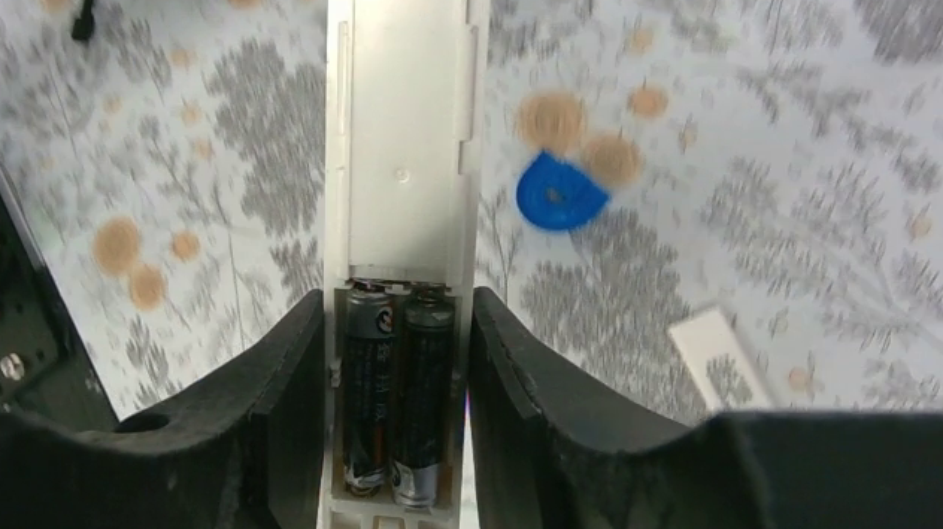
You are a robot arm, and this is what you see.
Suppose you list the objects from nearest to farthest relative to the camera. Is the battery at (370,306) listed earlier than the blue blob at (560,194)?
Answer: yes
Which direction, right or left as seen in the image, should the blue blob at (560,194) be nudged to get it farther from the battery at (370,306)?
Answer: right
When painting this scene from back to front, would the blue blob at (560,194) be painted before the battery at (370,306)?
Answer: yes
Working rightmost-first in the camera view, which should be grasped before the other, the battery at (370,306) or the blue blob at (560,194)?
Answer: the blue blob
